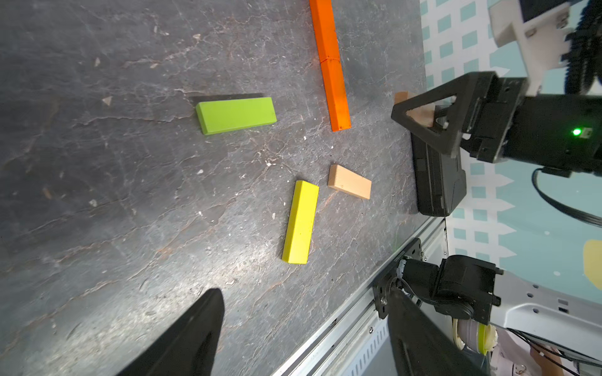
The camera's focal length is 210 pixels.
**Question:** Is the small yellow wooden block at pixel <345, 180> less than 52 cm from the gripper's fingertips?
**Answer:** Yes

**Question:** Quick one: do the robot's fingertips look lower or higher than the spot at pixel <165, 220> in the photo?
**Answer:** Lower

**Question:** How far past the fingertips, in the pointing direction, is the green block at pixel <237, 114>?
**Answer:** 14.1 cm

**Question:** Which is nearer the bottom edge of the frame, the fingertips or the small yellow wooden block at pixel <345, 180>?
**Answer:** The fingertips

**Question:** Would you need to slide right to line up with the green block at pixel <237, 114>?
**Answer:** No

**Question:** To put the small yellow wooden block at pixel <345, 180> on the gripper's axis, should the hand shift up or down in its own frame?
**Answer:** Down

